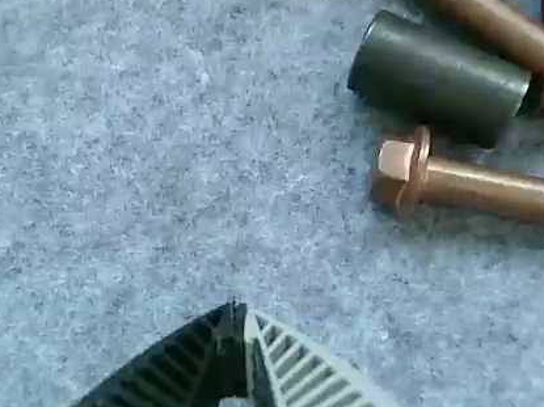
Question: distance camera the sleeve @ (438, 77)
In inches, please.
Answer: 5.6 in.

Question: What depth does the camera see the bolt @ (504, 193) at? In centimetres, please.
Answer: 14.1 cm.

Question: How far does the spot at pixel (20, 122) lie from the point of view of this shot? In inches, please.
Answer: 6.4 in.

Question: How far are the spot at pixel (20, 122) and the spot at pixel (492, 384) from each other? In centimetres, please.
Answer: 14.0 cm.

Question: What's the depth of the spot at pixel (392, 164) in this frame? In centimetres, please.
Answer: 14.4 cm.

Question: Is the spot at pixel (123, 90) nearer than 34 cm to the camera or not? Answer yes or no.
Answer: Yes.

